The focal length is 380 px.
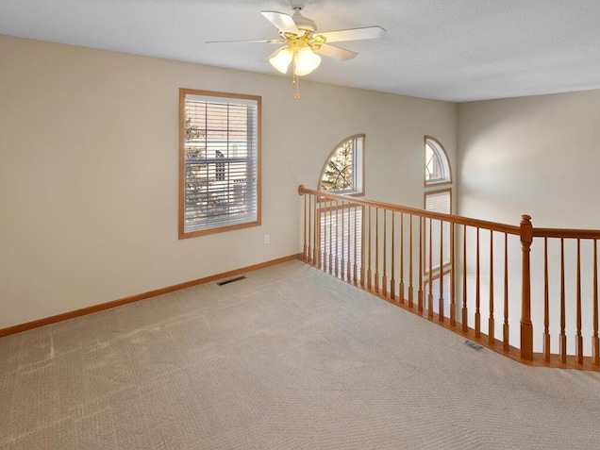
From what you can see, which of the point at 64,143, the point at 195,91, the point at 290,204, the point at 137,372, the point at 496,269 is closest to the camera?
the point at 137,372

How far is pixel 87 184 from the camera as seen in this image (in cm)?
323

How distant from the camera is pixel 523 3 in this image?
7.38 feet

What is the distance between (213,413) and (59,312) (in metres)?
1.95

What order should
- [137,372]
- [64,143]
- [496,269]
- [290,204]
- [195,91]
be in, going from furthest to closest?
[496,269] → [290,204] → [195,91] → [64,143] → [137,372]

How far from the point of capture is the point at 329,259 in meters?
4.46

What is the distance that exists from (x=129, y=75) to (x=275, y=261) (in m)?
2.52

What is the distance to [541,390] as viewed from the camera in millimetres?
2250

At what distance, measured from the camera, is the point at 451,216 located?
9.98ft

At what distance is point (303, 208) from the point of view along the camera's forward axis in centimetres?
488

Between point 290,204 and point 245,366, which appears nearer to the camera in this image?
point 245,366

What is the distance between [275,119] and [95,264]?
2.46 metres

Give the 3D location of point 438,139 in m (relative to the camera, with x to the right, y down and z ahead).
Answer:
(2.47, -1.53, 6.75)

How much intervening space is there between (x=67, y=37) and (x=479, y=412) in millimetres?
3726

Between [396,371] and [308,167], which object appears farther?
[308,167]

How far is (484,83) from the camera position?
4.82 m

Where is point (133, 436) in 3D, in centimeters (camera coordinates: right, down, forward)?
(-84, 106, 191)

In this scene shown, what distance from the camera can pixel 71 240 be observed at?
3.21 m

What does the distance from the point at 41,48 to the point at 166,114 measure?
1047mm

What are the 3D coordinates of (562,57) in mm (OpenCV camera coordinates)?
(2421, -1548, 3482)

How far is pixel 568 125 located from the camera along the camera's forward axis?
555cm

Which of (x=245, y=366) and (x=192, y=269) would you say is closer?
(x=245, y=366)

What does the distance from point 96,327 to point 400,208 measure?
276 centimetres
